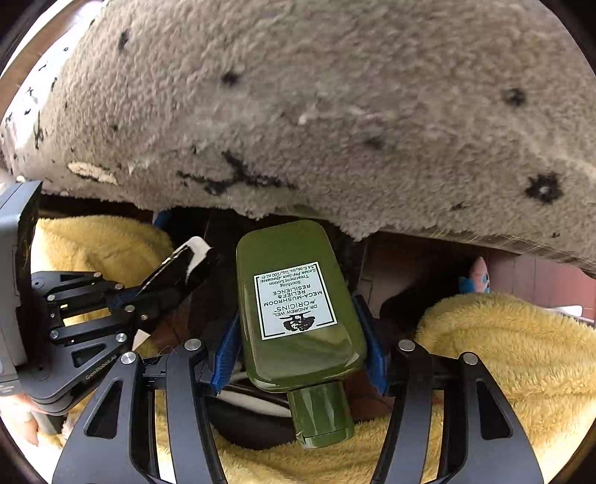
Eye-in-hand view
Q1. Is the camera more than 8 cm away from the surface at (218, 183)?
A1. Yes.

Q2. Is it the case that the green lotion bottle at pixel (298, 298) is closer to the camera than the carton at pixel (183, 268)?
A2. Yes.

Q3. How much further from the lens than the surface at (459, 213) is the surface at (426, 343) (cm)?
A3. Approx. 13 cm.

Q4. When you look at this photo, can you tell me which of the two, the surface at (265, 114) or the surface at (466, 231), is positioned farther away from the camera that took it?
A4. The surface at (466, 231).

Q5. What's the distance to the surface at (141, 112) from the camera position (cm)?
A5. Approx. 9 cm.

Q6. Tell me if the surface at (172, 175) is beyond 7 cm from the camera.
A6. Yes.

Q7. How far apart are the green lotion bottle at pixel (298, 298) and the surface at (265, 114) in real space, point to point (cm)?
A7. Approx. 8 cm.

